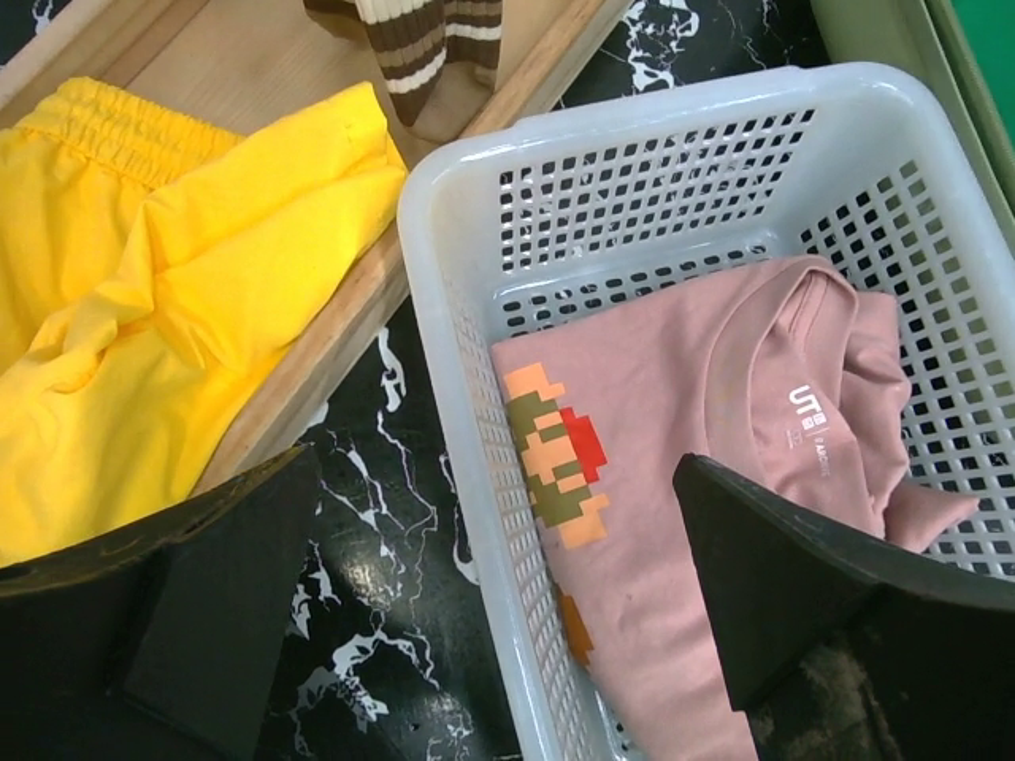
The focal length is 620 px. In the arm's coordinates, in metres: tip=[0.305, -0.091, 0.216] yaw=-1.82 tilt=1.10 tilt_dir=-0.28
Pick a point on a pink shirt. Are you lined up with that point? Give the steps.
Pink shirt: at (698, 413)
Spot straight below the gripper: (490, 492)
Error right in the image ~ 0.105 m
Error up in the image ~ 0.044 m
Image right, in the arm's axes = (cos(yaw), sin(yaw)) = (cos(-1.82), sin(-1.82)) = (-0.247, -0.969)
Image up, in the arm's axes = (-sin(yaw), cos(yaw)) = (0.969, -0.247)
Move = error right * image right + error up * image up = 0.105 * (-0.247, -0.969) + 0.044 * (0.969, -0.247) = (0.017, -0.113) m
Target = tip + move = (0.305, -0.091) + (0.017, -0.113) = (0.322, -0.204) m
Length of the move = sqrt(0.017**2 + (-0.113)**2) = 0.114 m
Lined up (within 0.02 m)? 0.114 >= 0.02, so no
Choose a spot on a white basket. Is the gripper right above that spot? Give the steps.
White basket: at (459, 270)
Spot straight below the gripper: (490, 492)
Error right in the image ~ -0.016 m
Error up in the image ~ 0.112 m
Image right, in the arm's axes = (cos(yaw), sin(yaw)) = (cos(-1.82), sin(-1.82)) = (-0.247, -0.969)
Image up, in the arm's axes = (-sin(yaw), cos(yaw)) = (0.969, -0.247)
Move = error right * image right + error up * image up = -0.016 * (-0.247, -0.969) + 0.112 * (0.969, -0.247) = (0.112, -0.012) m
Target = tip + move = (0.305, -0.091) + (0.112, -0.012) = (0.417, -0.103) m
Length of the move = sqrt(0.112**2 + (-0.012)**2) = 0.113 m
Lined up (within 0.02 m)? 0.113 >= 0.02, so no
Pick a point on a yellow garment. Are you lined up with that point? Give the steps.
Yellow garment: at (175, 286)
Spot straight below the gripper: (490, 492)
Error right in the image ~ -0.147 m
Error up in the image ~ 0.094 m
Image right, in the arm's axes = (cos(yaw), sin(yaw)) = (cos(-1.82), sin(-1.82)) = (-0.247, -0.969)
Image up, in the arm's axes = (-sin(yaw), cos(yaw)) = (0.969, -0.247)
Move = error right * image right + error up * image up = -0.147 * (-0.247, -0.969) + 0.094 * (0.969, -0.247) = (0.127, 0.119) m
Target = tip + move = (0.305, -0.091) + (0.127, 0.119) = (0.432, 0.028) m
Length of the move = sqrt(0.127**2 + 0.119**2) = 0.174 m
Lined up (within 0.02 m)? 0.174 >= 0.02, so no
